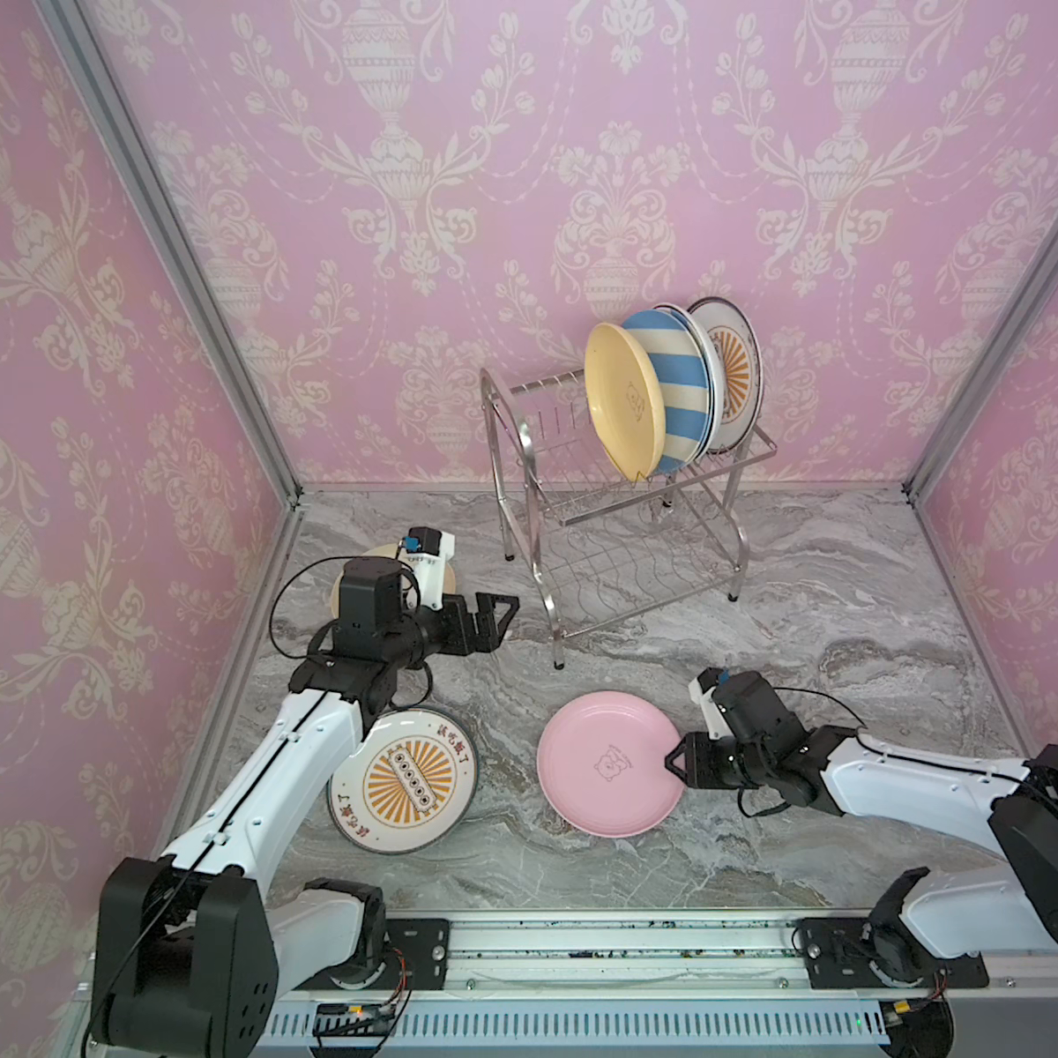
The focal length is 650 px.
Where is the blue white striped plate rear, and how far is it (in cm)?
(688, 394), 79.0 cm
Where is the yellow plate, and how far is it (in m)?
(625, 410), 0.860 m
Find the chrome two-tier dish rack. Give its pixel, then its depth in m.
(601, 548), 1.076 m
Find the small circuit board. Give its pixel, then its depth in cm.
(332, 1017), 74.5 cm
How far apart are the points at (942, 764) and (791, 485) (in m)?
0.792
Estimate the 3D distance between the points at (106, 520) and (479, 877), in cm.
63.0
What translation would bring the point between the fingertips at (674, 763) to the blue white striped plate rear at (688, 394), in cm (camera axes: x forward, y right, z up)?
-9.9, 0.1, 47.7
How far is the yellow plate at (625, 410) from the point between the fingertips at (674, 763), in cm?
47.8
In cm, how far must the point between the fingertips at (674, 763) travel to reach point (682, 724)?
6.9
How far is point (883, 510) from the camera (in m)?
1.207
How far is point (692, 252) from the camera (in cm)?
92.2
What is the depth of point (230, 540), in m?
1.078
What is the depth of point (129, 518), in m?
0.836
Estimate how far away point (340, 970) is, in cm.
69.1
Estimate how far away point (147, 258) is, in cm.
88.7
